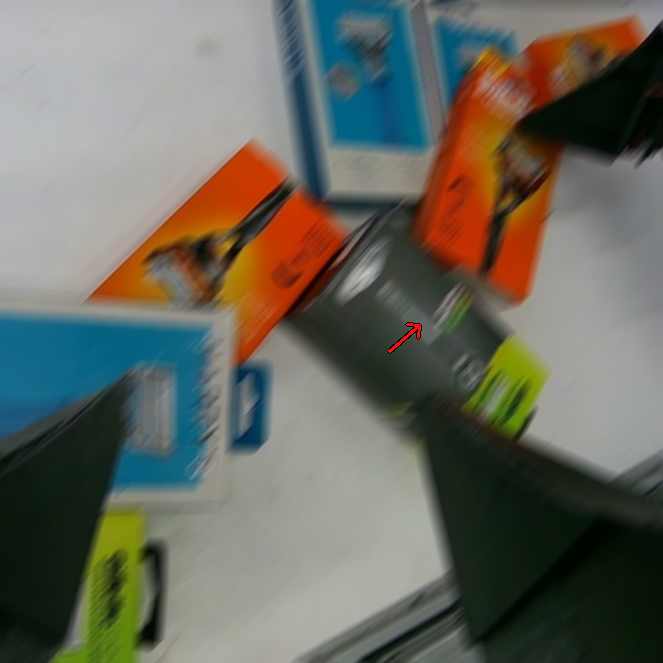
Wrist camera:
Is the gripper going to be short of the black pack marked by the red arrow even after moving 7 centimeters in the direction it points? Yes
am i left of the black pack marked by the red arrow Yes
